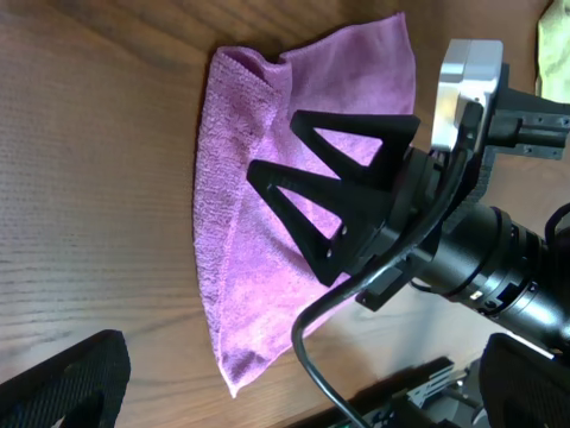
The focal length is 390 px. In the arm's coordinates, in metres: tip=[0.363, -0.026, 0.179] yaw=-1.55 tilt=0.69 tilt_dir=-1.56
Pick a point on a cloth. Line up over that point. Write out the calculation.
Cloth: at (348, 75)
Where the gripper would land: (92, 159)
Error right in the picture ≈ 0.207 m
Error up in the picture ≈ 0.034 m
Picture right, in the arm's axes = (cos(yaw), sin(yaw)) = (cos(-1.55), sin(-1.55)) = (0.021, -1.000)
Picture up, in the arm's axes = (-sin(yaw), cos(yaw)) = (1.000, 0.021)
Move = error right × picture right + error up × picture up = 0.207 × (0.021, -1.000) + 0.034 × (1.000, 0.021) = (0.038, -0.206) m
Target = tip + move = (0.363, -0.026) + (0.038, -0.206) = (0.401, -0.232) m
Length of the move = √(0.038² + (-0.206)²) = 0.209 m
Lined up before the move (within 0.02 m)? 0.209 ≥ 0.02, so no
